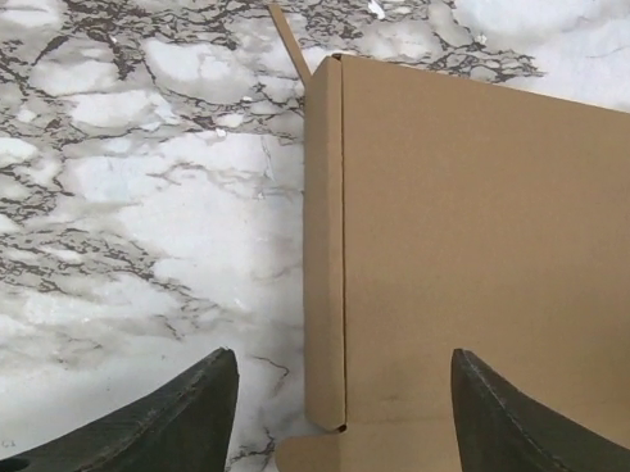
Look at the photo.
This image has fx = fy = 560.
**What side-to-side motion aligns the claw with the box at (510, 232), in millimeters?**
right by 63

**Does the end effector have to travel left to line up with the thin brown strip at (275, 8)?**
Yes.

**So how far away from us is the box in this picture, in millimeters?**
218

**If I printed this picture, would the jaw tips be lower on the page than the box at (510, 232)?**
Yes.

